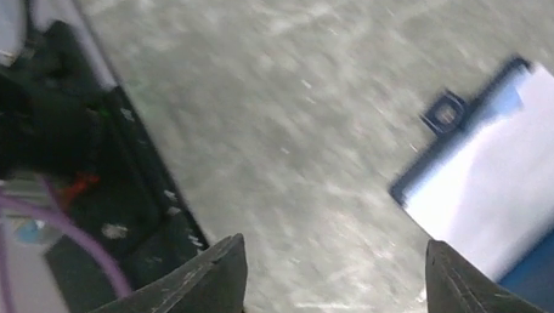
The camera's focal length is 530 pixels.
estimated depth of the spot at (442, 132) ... 28 cm.
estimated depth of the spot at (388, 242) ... 30 cm.
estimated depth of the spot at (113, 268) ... 39 cm.
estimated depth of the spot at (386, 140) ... 31 cm.
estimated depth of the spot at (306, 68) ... 34 cm.
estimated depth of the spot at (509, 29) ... 28 cm.
